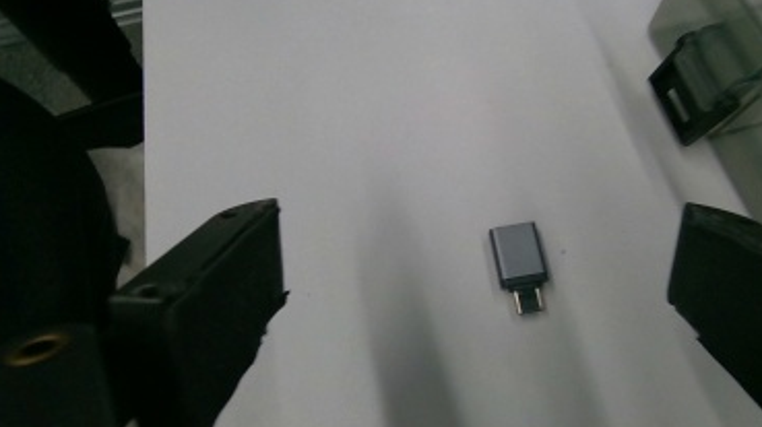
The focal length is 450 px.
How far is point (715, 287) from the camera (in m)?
0.078
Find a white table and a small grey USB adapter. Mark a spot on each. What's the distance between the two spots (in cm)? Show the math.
White table: at (356, 93), depth ≈ 16.7 cm
Small grey USB adapter: at (521, 254), depth ≈ 13.4 cm
Offset in the image plane ≈ 7.7 cm
Depth offset = 16.7 - 13.4 = 3.3 cm
Total distance = sqrt(offset in the image plane^2 + depth offset^2) = sqrt(7.7^2 + 3.3^2) = 8.4 cm
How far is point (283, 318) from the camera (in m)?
0.138
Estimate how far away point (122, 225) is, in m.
0.238
